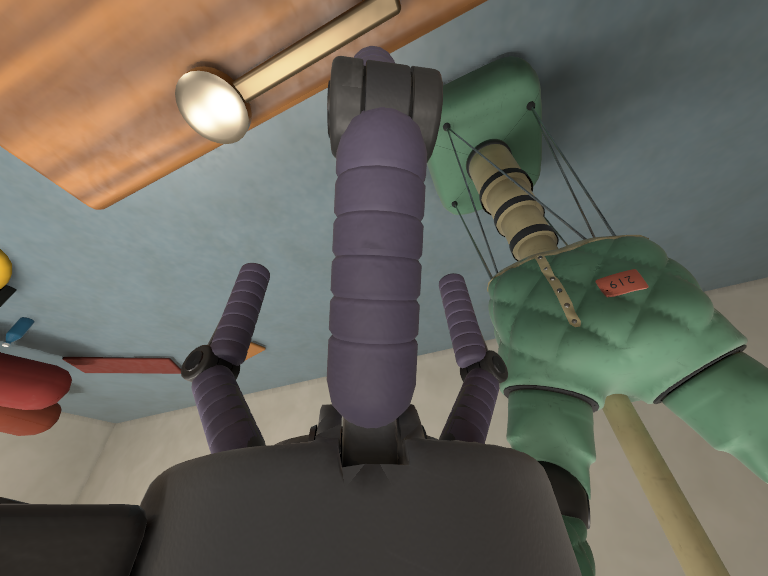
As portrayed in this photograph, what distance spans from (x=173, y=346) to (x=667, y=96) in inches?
141.99

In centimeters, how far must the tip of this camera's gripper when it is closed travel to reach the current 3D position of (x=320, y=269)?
182.1

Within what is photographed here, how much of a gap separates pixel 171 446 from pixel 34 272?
8.968ft

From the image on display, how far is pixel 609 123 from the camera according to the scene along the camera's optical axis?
1265 mm

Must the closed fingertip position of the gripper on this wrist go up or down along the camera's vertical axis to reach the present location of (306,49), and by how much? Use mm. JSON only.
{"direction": "up", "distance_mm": 212}

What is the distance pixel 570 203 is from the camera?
1.58 metres

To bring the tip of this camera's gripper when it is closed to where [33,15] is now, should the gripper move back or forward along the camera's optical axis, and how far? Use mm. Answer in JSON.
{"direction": "forward", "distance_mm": 142}

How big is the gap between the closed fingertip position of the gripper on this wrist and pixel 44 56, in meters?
0.43

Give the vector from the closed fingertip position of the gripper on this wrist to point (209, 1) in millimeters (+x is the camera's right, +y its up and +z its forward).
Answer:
(-152, 241, 140)

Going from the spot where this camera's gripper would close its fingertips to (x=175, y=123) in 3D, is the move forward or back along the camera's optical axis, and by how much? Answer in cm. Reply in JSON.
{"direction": "forward", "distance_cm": 21.8}

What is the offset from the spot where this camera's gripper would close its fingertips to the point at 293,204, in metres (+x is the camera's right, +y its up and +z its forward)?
(-0.463, 0.411, 1.383)

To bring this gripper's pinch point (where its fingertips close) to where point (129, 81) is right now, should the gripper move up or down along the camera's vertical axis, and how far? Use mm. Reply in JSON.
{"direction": "up", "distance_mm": 198}

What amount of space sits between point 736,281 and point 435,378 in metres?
2.44

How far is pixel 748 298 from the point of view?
215.4 cm

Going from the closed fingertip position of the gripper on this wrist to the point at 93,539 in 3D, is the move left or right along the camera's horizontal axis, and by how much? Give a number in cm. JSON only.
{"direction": "left", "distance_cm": 2.2}

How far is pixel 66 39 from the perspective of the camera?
284mm

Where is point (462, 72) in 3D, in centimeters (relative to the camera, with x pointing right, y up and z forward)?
(29.8, 81.8, 109.7)

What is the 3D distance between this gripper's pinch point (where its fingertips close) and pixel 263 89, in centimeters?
28.9

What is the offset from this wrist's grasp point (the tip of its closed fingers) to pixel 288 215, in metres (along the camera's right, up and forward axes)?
(-0.506, 0.366, 1.434)

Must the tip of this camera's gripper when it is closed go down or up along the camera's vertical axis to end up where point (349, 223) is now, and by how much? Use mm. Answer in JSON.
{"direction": "down", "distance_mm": 16}
